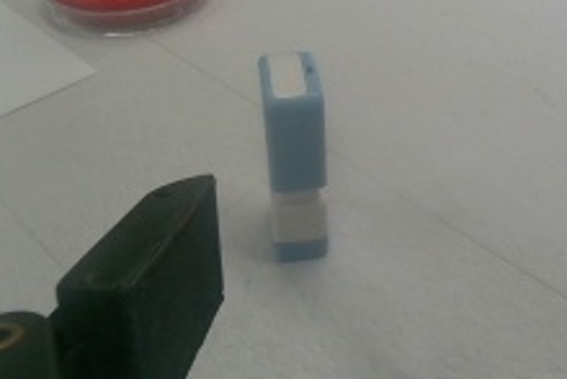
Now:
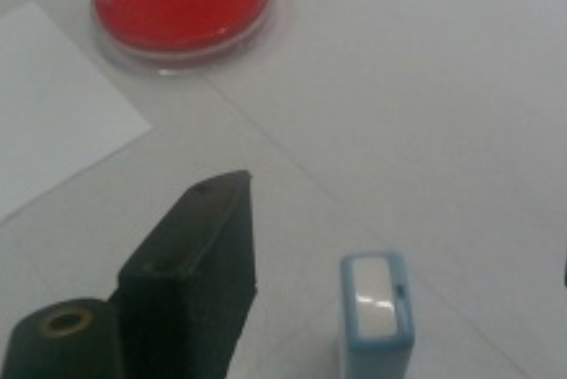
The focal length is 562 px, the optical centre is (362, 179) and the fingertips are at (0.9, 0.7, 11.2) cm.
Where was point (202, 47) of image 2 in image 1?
[143, 6]
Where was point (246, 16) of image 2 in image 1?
out of view
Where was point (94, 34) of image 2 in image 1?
[43, 7]
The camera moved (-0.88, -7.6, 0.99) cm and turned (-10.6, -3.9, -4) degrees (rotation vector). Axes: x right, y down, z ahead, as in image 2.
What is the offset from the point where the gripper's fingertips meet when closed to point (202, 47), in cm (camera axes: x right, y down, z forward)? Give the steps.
Match in image 1: (143, 6)
Lens distortion: small
Without the rotation = (143, 6) rotated by (10.6, 3.9, 4) degrees = (187, -125)
Shift in y = -125 − 47 = -172 px
Pixels from centre = -125 − 179 = -304 px
Depth = (focal length × move down − pixels from centre × move ahead) / shift = (562 × (-7.6) − (-304) × 0.99) / (-172) = (-4271.2 − (-300.96)) / (-172) = -3970.24 / (-172) = 23.1 cm
Right of the camera = (x − centre x) × depth / focal length = (202 − 362) × 23.1 / 562 = -6.6 cm
Down from the camera = (y − centre y) × depth / focal length = (47 − 179) × 23.1 / 562 = -5.4 cm
Offset = (right, down, depth) − fingertips = (-6.6, -5.4, 23.1) − (0.9, 0.7, 11.2) = (-7.5, -6.1, 11.9) cm
If I closed now, would that point be between the fingertips? no
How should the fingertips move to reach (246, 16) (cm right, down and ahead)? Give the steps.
Match in image 1: out of view, so can't triangulate
Depth by eye ≈ 23.5 cm
Right of the camera = (x − centre x) × depth / focal length = (246 − 362) × 23.5 / 562 = -4.9 cm
Down from the camera = (y − centre y) × depth / focal length = (16 − 179) × 23.5 / 562 = -6.8 cm
Offset = (right, down, depth) − fingertips = (-4.9, -6.8, 23.5) − (0.9, 0.7, 11.2) = (-5.8, -7.5, 12.3) cm
If I closed now, would that point be between the fingertips? no
